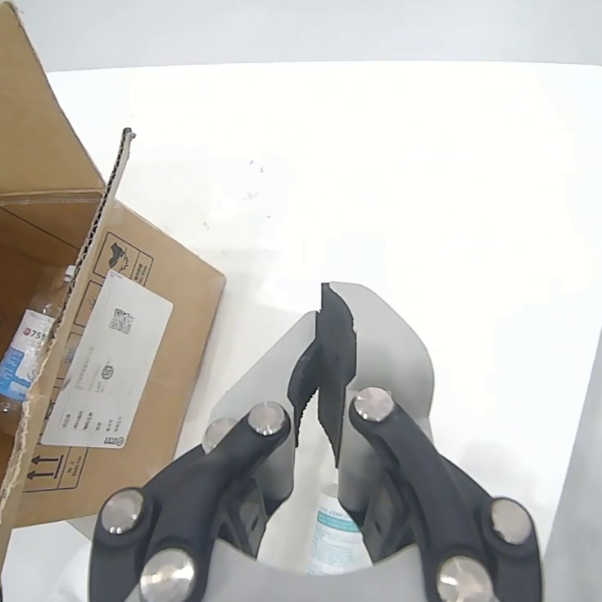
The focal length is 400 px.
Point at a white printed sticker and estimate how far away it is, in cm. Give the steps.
Location: (105, 382)
Edge pixels: (80, 445), (142, 287)
Apparent span = sqrt((142 - 80)^2 + (445 - 287)^2) = 170 px
Real span: about 12.6 cm
Depth = focal length * real span / apparent span = 400 * 12.6 / 170 = 29.6 cm
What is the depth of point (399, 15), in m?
1.26
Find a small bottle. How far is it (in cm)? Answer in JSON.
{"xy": [14, 375], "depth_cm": 40.1}
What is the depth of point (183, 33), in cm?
162.1
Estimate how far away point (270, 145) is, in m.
0.46
